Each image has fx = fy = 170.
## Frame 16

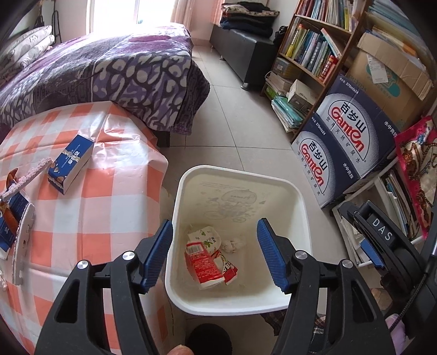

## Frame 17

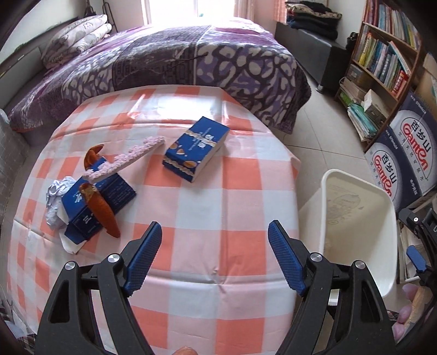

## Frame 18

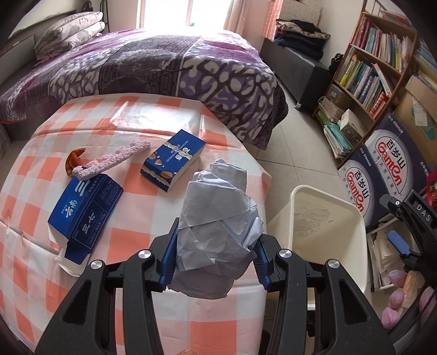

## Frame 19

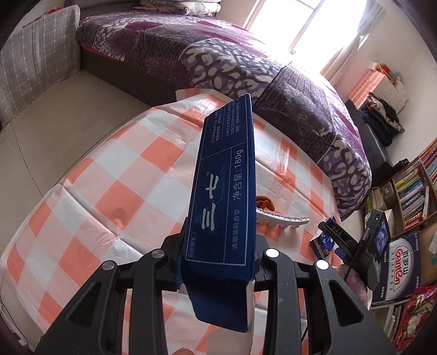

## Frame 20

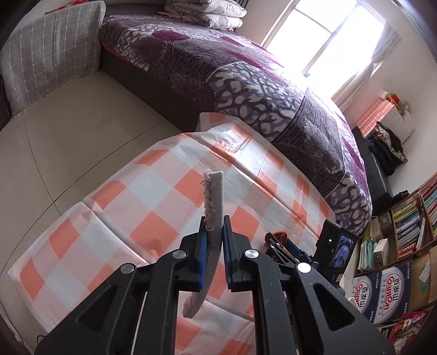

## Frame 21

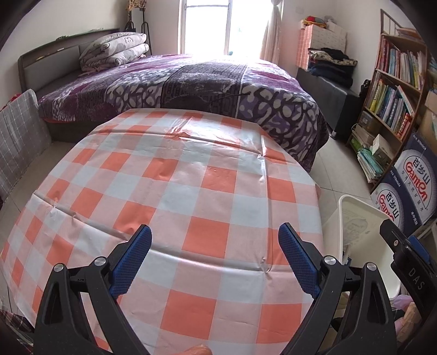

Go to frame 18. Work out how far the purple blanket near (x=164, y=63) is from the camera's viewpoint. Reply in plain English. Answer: The camera's distance to the purple blanket near (x=164, y=63) comes out to 35.8 cm.
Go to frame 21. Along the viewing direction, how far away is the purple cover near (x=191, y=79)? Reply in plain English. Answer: The camera sees the purple cover near (x=191, y=79) at a depth of 48.1 cm.
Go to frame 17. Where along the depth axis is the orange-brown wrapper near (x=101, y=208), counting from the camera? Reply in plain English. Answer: The camera is separated from the orange-brown wrapper near (x=101, y=208) by 16.7 cm.
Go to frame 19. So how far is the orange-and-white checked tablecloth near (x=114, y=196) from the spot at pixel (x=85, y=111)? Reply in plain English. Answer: Measured in 3D, the distance from the orange-and-white checked tablecloth near (x=114, y=196) to the spot at pixel (x=85, y=111) is 64.6 cm.
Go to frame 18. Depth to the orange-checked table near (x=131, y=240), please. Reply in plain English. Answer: The z-distance from the camera to the orange-checked table near (x=131, y=240) is 18.9 cm.
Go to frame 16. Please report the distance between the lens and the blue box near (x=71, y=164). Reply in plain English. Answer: Along the camera's viewing axis, the blue box near (x=71, y=164) is 20.0 cm out.
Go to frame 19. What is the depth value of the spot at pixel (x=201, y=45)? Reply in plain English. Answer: The spot at pixel (x=201, y=45) appears at a camera distance of 41.7 cm.
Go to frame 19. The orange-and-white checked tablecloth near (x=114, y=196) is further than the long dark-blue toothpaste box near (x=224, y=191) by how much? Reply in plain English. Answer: The distance from the camera to the orange-and-white checked tablecloth near (x=114, y=196) minus the distance to the long dark-blue toothpaste box near (x=224, y=191) comes out to 12.2 cm.
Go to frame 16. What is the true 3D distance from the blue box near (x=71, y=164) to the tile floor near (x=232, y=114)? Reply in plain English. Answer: In the real scene, the blue box near (x=71, y=164) and the tile floor near (x=232, y=114) are separated by 78.1 cm, point to point.
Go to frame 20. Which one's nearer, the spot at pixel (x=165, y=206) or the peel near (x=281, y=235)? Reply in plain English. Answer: Of the spot at pixel (x=165, y=206) and the peel near (x=281, y=235), nearest the camera position is the spot at pixel (x=165, y=206).
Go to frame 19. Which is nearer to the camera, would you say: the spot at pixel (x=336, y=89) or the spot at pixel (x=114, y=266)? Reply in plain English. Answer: Of the spot at pixel (x=336, y=89) and the spot at pixel (x=114, y=266), the shallower in depth is the spot at pixel (x=114, y=266).
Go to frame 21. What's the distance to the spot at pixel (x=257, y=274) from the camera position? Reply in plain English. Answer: The camera depth at the spot at pixel (x=257, y=274) is 18.5 cm.
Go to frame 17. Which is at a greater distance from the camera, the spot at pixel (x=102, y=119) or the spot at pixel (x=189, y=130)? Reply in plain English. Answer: Checking the spot at pixel (x=102, y=119) against the spot at pixel (x=189, y=130), the farther from the camera turns out to be the spot at pixel (x=102, y=119).
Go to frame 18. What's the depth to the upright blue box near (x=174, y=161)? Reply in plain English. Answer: The upright blue box near (x=174, y=161) appears at a camera distance of 24.5 cm.
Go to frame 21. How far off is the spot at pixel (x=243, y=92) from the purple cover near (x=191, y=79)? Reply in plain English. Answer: Taking depth into account, the purple cover near (x=191, y=79) and the spot at pixel (x=243, y=92) are 17.9 cm apart.
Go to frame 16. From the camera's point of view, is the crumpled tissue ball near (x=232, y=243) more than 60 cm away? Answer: no
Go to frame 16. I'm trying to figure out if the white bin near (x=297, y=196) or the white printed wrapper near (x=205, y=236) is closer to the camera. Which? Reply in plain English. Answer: Of the white bin near (x=297, y=196) and the white printed wrapper near (x=205, y=236), the one in front from the camera's view is the white bin.
